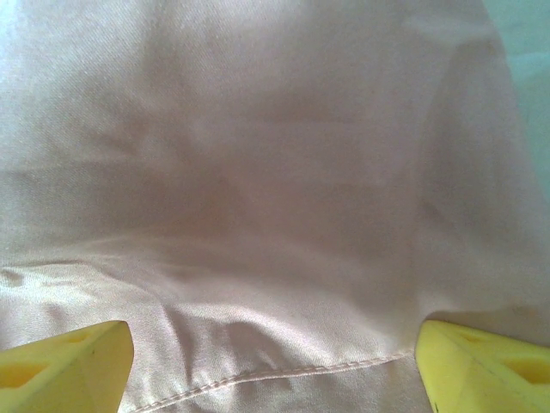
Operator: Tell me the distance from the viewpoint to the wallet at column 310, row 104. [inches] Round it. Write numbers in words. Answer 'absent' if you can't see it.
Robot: absent
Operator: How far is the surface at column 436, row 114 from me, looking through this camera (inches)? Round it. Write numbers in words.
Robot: Three inches
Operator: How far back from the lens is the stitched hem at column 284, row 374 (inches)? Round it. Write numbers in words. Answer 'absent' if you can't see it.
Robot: Four inches
